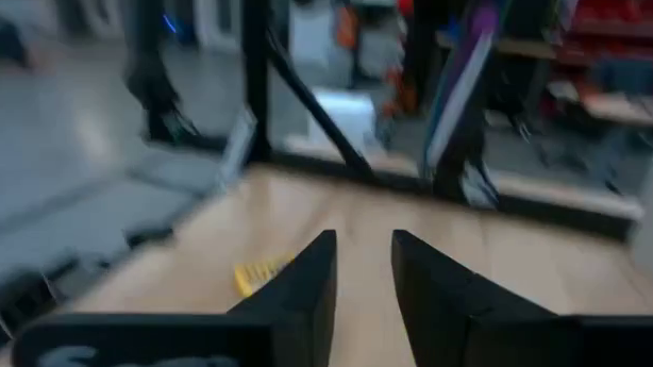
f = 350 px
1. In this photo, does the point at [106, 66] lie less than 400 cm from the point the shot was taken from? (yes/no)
no
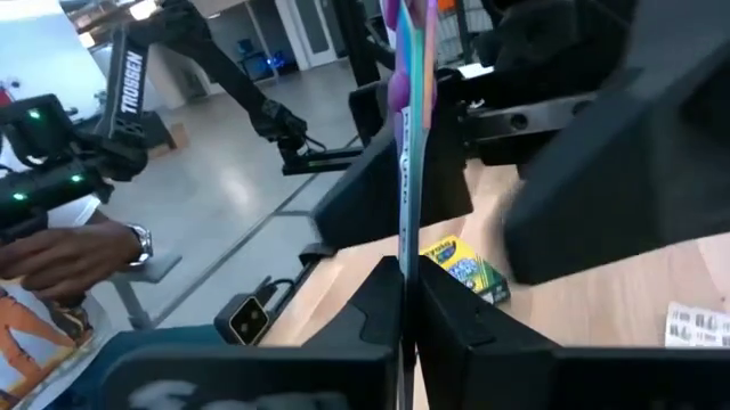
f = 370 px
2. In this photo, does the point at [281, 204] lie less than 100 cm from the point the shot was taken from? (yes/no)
no
